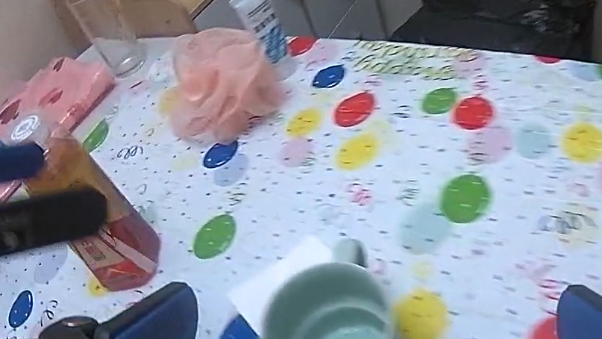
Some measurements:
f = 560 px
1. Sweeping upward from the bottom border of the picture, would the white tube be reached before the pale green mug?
no
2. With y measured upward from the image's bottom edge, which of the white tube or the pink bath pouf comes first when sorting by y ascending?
the pink bath pouf
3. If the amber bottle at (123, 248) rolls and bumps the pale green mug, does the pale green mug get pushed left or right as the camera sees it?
right
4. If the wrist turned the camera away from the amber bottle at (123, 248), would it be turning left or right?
right
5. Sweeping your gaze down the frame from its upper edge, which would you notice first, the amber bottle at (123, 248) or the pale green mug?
the amber bottle
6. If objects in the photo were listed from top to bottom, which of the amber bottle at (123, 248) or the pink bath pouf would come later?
the amber bottle
